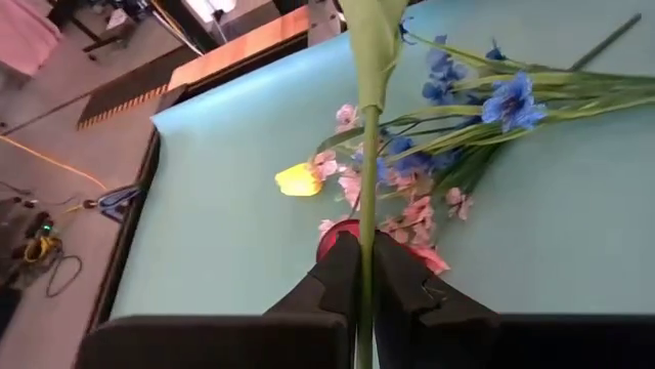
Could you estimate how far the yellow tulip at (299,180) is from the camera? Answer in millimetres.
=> 342
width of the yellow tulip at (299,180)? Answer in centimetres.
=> 3.2
